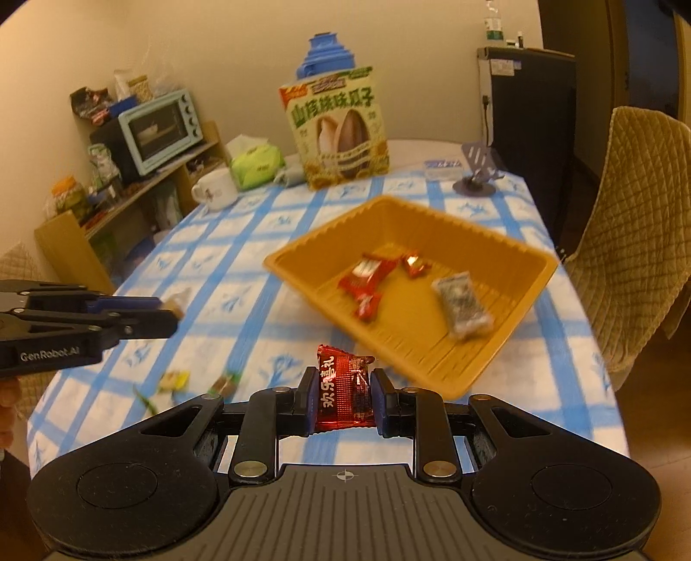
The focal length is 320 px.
farther item, pixel (352,438) vs pixel (306,86): pixel (306,86)
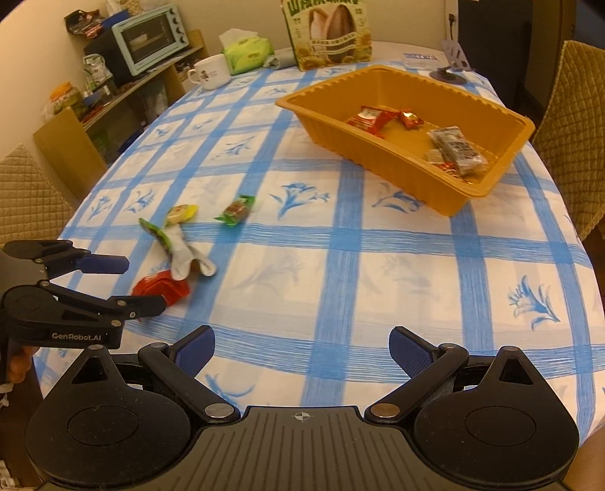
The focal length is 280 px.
farther item, pixel (143,259) vs pixel (499,258): pixel (143,259)
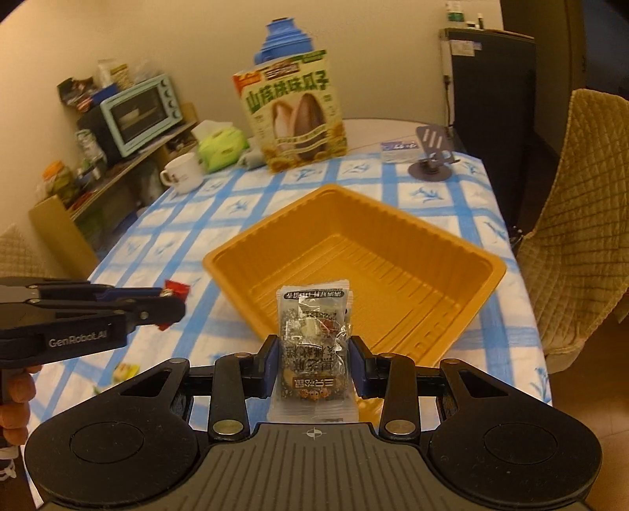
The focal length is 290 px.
farther item, pixel (496,243) vs pixel (405,136): pixel (405,136)
